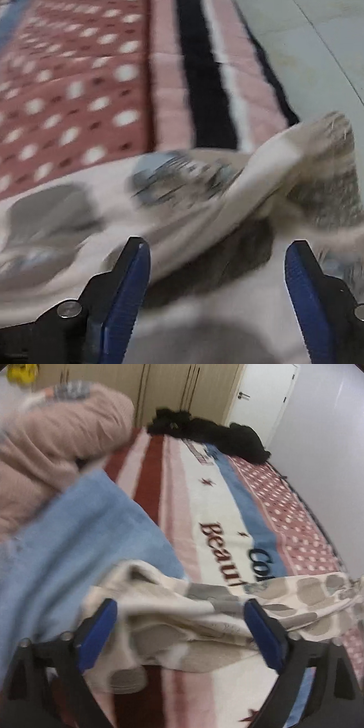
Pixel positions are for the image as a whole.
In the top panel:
the patterned pants located at 59,227 depth (from camera): 23.5 centimeters
depth reading for the surface at 137,355: 17.6 centimeters
depth difference (the surface at 2,175 farther than the surface at 162,254): 12.5 centimeters
farther target (the surface at 4,226, the surface at 247,247): the surface at 4,226
estimated depth of the surface at 167,249: 19.2 centimeters
range the patterned pants located at 59,227 to the surface at 4,226: 8.4 centimeters
